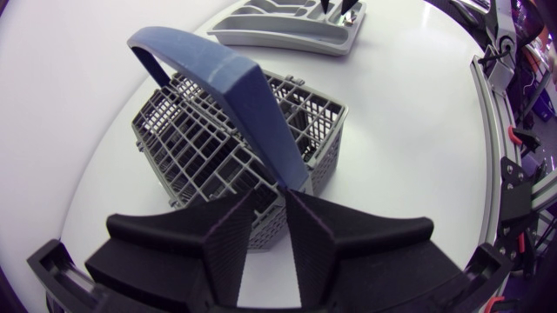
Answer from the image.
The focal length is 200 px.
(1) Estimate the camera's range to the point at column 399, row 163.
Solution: Maybe 223 millimetres.
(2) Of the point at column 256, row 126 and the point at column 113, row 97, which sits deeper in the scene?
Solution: Looks like the point at column 113, row 97.
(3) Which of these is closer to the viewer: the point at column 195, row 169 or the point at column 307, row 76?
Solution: The point at column 195, row 169 is closest.
